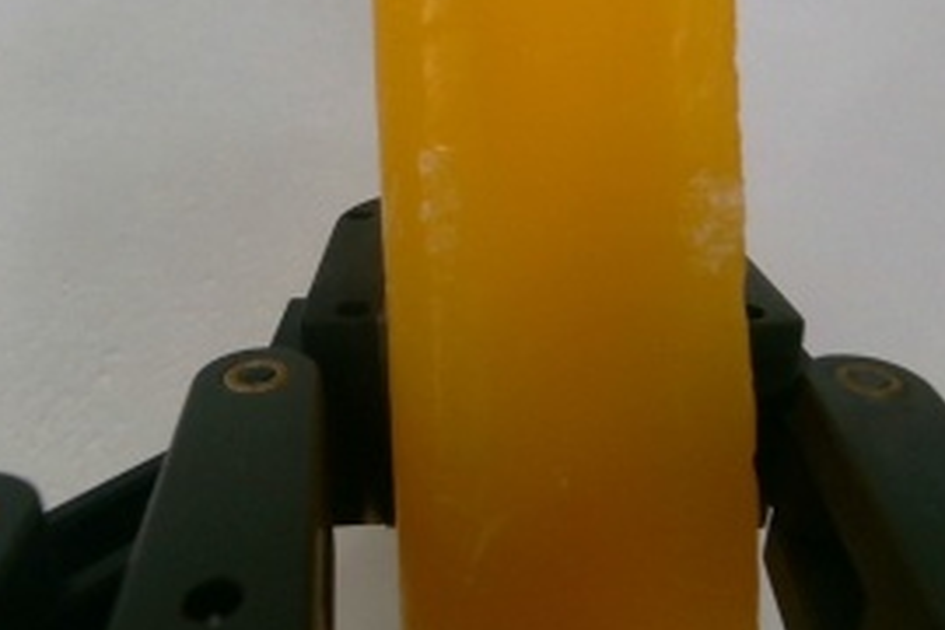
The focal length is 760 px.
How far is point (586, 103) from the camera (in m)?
0.072
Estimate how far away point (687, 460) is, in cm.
7.4
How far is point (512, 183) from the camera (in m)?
0.072
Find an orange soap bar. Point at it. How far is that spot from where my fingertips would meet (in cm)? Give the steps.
Where the fingertips would meet: at (502, 247), depth: about 10.8 cm
Orange soap bar: at (558, 15), depth: about 7.2 cm
Forward = object depth - fingertip depth = 7.2 - 10.8 = -3.6 cm
Right of the fingertips: about 0.4 cm
Down from the fingertips: about -2.0 cm
Distance = sqrt(forward^2 + right^2 + down^2) = sqrt((-3.6)^2 + 0.4^2 + (-2.0)^2) = 4.1 cm
